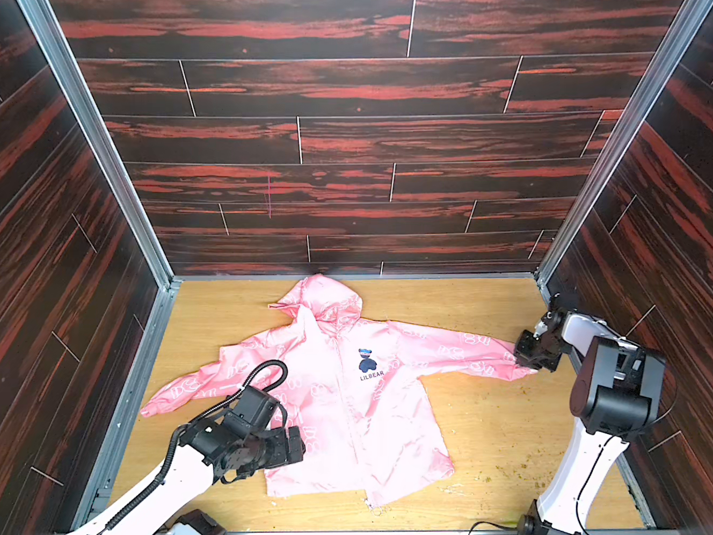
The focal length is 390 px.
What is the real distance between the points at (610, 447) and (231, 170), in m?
0.940
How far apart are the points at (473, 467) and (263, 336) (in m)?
0.604
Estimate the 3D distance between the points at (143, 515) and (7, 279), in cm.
49.0
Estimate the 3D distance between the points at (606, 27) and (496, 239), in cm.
51.1
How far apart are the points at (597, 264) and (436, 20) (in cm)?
69.2
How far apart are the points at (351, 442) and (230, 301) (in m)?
0.566
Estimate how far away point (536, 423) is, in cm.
93.6
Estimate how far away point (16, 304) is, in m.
0.688
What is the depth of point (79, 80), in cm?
80.9
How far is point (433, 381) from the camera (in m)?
0.997
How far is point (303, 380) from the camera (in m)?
0.981
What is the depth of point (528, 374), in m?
0.984
